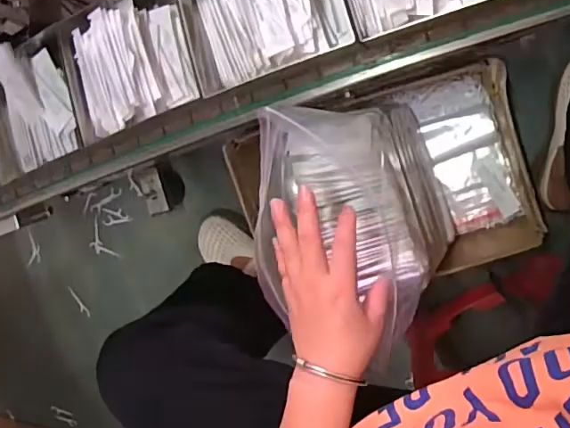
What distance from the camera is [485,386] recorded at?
0.338 metres

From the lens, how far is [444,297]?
80.6cm

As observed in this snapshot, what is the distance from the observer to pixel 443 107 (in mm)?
738

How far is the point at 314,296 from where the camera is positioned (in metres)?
0.438

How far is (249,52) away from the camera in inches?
18.86

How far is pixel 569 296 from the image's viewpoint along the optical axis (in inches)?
17.02

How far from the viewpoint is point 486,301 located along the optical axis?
0.759m

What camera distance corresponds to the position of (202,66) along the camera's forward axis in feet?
1.735
